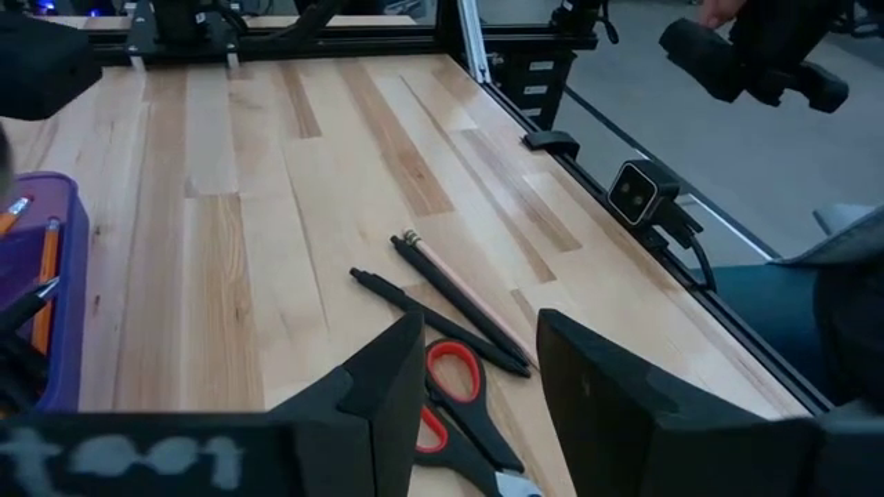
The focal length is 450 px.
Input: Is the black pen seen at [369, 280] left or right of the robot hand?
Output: left
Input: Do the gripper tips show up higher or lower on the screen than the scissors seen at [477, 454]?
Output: Higher
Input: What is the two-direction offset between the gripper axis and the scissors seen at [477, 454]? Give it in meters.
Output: right 0.006; down 0.124
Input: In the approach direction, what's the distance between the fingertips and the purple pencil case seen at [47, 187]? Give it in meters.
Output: 0.215
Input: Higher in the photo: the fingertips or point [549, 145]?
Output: Point [549, 145]
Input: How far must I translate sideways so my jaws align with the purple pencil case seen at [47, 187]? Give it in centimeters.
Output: left 29.5
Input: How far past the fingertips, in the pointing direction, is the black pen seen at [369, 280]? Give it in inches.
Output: 7.8
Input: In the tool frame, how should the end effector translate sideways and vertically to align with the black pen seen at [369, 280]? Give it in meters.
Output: left 0.065; down 0.072
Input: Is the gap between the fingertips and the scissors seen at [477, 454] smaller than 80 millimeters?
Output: No
